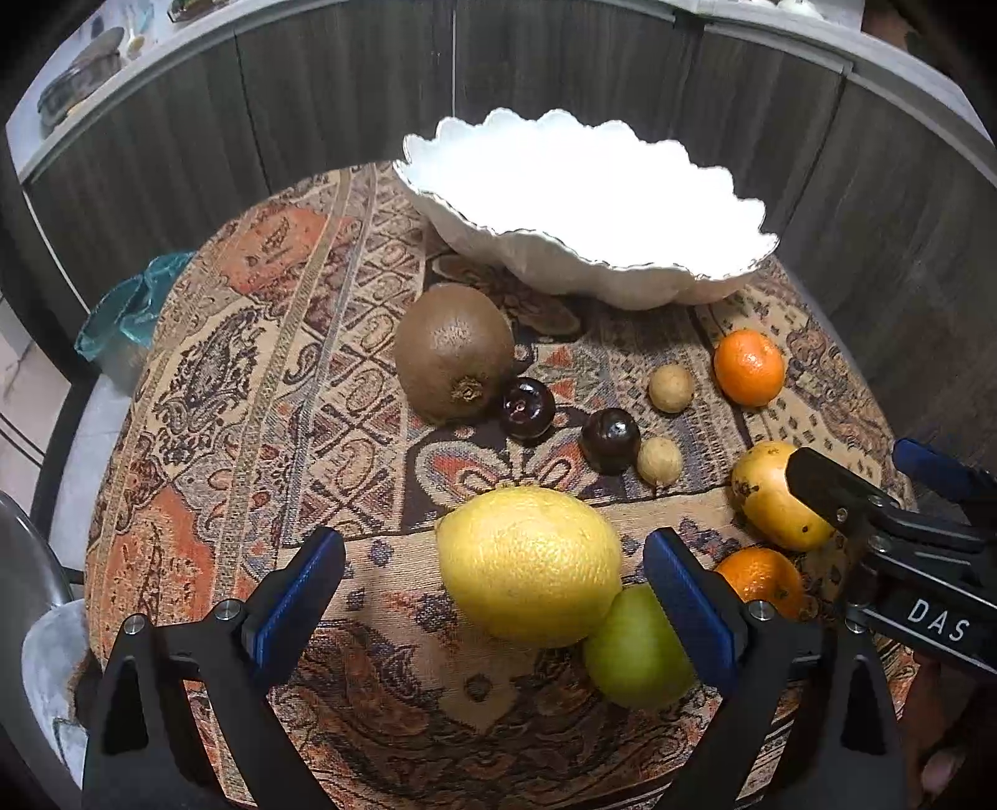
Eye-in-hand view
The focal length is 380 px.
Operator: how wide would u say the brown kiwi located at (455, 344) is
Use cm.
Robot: 5.6 cm
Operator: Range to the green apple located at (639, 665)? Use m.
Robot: 0.095 m
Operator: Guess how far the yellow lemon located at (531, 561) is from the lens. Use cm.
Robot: 10.3 cm
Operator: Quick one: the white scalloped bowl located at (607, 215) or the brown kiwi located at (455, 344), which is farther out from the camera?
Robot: The white scalloped bowl
